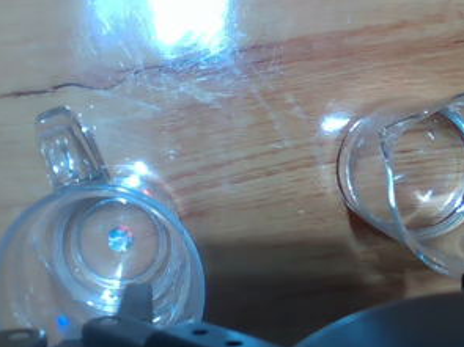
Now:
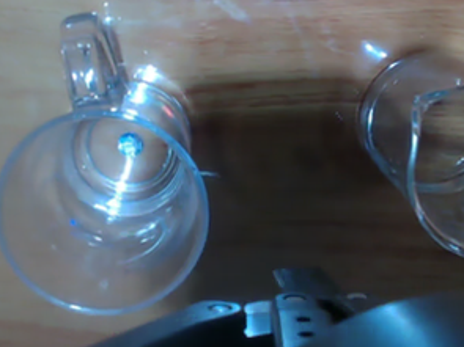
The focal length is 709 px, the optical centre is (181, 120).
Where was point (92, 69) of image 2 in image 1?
[71, 159]
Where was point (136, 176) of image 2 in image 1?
[129, 271]
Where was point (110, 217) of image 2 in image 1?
[110, 315]
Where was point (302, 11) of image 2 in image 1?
[265, 85]
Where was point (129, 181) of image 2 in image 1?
[123, 277]
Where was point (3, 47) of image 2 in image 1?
out of view
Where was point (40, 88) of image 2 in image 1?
[24, 199]
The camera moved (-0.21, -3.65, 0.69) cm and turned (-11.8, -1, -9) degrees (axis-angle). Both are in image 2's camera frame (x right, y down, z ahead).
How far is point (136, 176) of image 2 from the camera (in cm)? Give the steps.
In image 1: (129, 271)
Lens distortion: small
Corrected for the turn = (129, 271) rotated by (11.8, 1, 9) degrees = (131, 115)
Shift in y = 115 - 176 = -61 px
Pixels from centre = 115 - 120 = -5 px
Depth = (focal length × move down - pixels from centre × move ahead) / shift = (709 × (-3.65) - (-5) × 0.69) / (-61) = (-2587.85 - (-3.45)) / (-61) = -2584.4 / (-61) = 42.4 cm
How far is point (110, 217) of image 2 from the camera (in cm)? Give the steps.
In image 1: (110, 315)
Lens distortion: small
Corrected for the turn = (110, 315) rotated by (11.8, 1, 9) degrees = (107, 153)
Shift in y = 153 - 217 = -64 px
Pixels from centre = 153 - 120 = 33 px
Depth = (focal length × move down - pixels from centre × move ahead) / shift = (709 × (-3.65) - 33 × 0.69) / (-64) = (-2587.85 - 22.77) / (-64) = -2610.62 / (-64) = 40.8 cm
